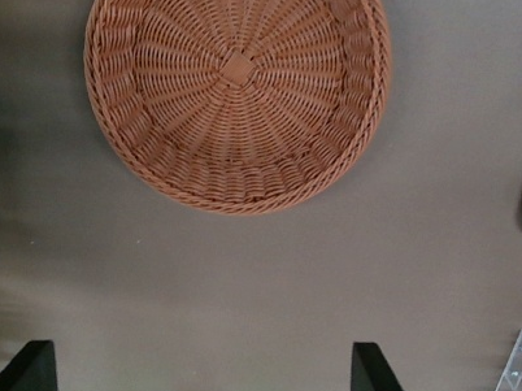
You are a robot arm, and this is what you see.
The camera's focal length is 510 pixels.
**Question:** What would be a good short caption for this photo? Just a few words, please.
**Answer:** Empty woven basket seen from above

**Question:** Measured only along the gripper's pointing direction, how far away from the fingertips is the basket at (238, 56)? (in centimeters)
**Answer:** 37.8 cm in the pointing direction.

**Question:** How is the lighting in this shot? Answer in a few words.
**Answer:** Dim, with darker shading at left

**Question:** What left-right shift would put the TCP in line with the basket at (238, 56)? (in centimeters)
**Answer:** Just about 0.7 cm right.

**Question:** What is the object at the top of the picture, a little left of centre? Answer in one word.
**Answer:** Basket

